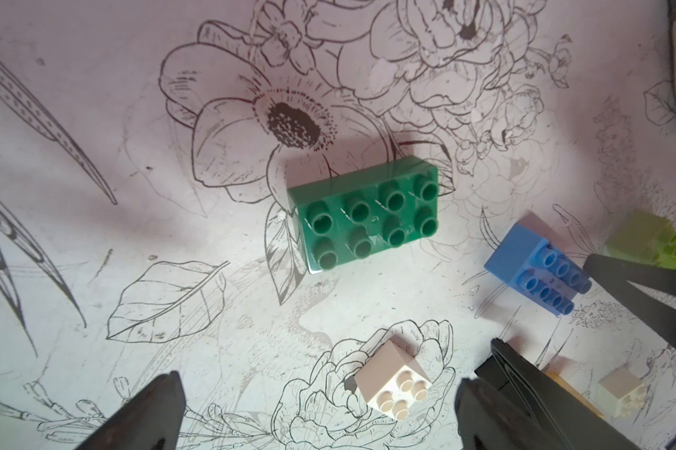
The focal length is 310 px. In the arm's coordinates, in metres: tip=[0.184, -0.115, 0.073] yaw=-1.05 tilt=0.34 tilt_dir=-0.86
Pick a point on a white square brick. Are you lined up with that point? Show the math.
White square brick: at (391, 378)
Where the gripper would land: (278, 275)
Offset right in the image ~ 0.056 m
Offset up in the image ~ -0.065 m
Image right, in the arm's axes = (cos(yaw), sin(yaw)) = (cos(-1.05), sin(-1.05)) = (0.498, -0.867)
Image up, in the arm's axes = (-sin(yaw), cos(yaw)) = (0.867, 0.498)
Move = offset right * image right + offset up * image up = 0.056 * (0.498, -0.867) + (-0.065) * (0.867, 0.498) = (-0.028, -0.081) m
New position = tip + move = (0.184, -0.115) + (-0.028, -0.081) = (0.156, -0.196) m
Distance to move = sqrt((-0.028)**2 + (-0.081)**2) = 0.086 m
Lined up (within 0.02 m)? 0.086 >= 0.02, so no
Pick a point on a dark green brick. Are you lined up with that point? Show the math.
Dark green brick: at (360, 213)
Where the gripper would land: (278, 275)
Offset right in the image ~ 0.031 m
Offset up in the image ~ 0.034 m
Image right, in the arm's axes = (cos(yaw), sin(yaw)) = (cos(-1.05), sin(-1.05)) = (0.498, -0.867)
Image up, in the arm's axes = (-sin(yaw), cos(yaw)) = (0.867, 0.498)
Move = offset right * image right + offset up * image up = 0.031 * (0.498, -0.867) + 0.034 * (0.867, 0.498) = (0.045, -0.010) m
New position = tip + move = (0.184, -0.115) + (0.045, -0.010) = (0.229, -0.125) m
Distance to move = sqrt(0.045**2 + (-0.010)**2) = 0.046 m
Lined up (within 0.02 m)? 0.046 >= 0.02, so no
